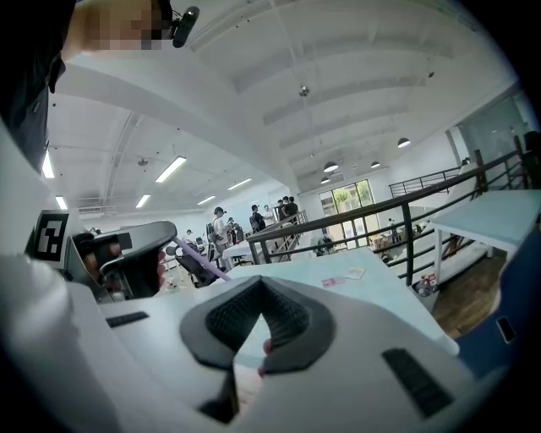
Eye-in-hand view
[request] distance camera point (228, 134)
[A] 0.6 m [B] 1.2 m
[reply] [B]
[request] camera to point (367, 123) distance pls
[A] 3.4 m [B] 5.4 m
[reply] [A]
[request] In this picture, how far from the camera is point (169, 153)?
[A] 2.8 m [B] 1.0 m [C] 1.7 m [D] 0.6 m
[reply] [A]
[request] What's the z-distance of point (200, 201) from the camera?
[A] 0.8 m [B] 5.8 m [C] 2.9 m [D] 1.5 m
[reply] [B]
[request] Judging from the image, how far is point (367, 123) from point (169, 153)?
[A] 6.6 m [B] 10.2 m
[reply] [A]
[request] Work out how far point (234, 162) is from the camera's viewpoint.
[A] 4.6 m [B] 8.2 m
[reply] [A]
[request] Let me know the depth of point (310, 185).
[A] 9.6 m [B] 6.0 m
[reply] [B]
